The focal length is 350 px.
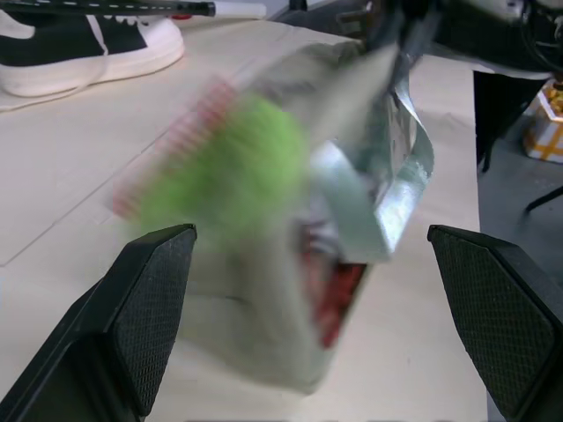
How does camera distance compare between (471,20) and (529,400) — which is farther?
(471,20)

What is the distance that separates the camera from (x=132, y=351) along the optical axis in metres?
0.06

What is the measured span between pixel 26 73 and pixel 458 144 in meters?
0.59

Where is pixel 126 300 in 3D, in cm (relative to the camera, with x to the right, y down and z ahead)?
(-2.8, 1.6, 6.3)

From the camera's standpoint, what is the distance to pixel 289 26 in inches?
31.04

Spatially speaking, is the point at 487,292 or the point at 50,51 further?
the point at 50,51

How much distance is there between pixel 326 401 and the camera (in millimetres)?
227

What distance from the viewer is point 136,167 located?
384mm

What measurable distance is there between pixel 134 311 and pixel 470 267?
75mm

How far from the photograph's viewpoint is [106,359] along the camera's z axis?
0.06 meters

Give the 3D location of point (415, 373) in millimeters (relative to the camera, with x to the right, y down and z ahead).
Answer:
(94, 115, 243)

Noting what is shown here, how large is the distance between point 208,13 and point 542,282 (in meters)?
0.76

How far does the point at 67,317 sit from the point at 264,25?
84.5 centimetres

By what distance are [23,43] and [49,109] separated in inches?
3.25

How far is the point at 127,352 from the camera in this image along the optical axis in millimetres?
62

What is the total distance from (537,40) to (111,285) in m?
0.25

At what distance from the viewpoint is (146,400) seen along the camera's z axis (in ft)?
0.22

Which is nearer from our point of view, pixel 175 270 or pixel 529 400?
pixel 529 400

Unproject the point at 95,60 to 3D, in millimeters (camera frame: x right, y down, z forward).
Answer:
(-263, -214, 487)

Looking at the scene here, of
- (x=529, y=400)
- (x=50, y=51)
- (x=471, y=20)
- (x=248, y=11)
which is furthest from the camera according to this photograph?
(x=248, y=11)

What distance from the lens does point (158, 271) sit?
75 millimetres

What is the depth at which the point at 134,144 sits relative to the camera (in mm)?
414

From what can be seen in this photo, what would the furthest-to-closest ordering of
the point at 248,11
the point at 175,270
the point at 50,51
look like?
the point at 248,11 → the point at 50,51 → the point at 175,270
